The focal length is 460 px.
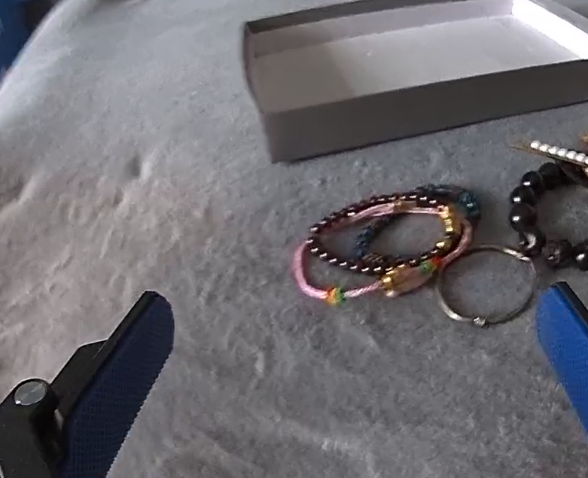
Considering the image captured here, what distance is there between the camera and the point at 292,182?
0.885 feet

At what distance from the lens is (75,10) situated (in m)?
0.62

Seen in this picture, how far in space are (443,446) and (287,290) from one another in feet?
0.32

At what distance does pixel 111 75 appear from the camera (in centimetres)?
43.6

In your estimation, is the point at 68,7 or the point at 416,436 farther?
the point at 68,7

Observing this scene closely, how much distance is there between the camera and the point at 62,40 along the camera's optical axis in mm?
551

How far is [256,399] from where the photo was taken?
0.17m

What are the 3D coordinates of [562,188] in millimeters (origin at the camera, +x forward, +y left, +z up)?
(224, -147, 24)

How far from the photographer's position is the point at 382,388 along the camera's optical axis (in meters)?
0.17

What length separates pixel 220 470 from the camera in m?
0.15

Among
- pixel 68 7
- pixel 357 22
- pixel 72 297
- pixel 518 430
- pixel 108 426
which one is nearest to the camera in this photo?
pixel 108 426

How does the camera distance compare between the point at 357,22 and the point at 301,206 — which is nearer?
the point at 301,206

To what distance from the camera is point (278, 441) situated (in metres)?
0.16

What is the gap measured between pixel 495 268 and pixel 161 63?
388 millimetres

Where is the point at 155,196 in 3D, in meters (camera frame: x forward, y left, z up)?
(0.283, 0.087, 0.025)

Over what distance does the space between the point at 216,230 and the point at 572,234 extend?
0.608ft

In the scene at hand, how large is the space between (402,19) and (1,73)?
1783 millimetres
